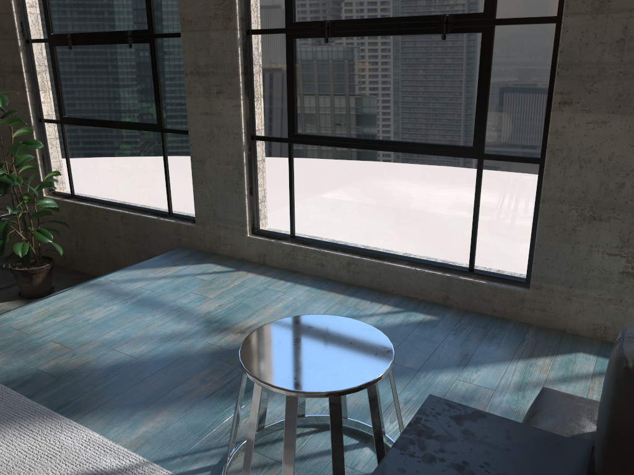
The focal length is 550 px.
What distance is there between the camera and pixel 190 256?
148 inches

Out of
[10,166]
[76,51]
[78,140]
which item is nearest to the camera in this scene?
[76,51]

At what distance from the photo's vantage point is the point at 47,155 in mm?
4681

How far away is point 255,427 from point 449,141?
6.15ft

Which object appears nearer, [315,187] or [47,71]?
[315,187]

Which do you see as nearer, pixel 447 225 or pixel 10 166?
pixel 447 225

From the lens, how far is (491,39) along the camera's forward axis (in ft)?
8.41

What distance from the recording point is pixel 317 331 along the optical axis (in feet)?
5.52

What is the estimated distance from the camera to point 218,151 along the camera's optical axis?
3.56 meters

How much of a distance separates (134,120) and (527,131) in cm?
273

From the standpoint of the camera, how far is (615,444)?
1170 mm

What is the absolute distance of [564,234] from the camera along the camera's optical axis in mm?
2566

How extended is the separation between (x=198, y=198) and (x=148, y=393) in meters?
1.80

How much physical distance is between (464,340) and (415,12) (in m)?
1.63

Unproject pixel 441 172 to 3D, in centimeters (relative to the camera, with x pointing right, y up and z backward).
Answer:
(65, 34, -288)

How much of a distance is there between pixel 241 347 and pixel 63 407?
0.99m

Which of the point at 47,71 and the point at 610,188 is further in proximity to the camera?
the point at 47,71

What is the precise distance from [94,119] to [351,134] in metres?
2.24

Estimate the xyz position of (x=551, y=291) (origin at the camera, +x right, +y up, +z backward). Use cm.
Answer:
(114, -26, -267)

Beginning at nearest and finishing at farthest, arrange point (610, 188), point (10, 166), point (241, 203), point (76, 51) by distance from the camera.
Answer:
point (610, 188), point (241, 203), point (76, 51), point (10, 166)

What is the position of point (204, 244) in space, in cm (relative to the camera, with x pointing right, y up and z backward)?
(-79, -5, -386)

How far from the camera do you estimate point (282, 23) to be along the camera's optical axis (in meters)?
3.14

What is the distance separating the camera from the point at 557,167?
2504mm
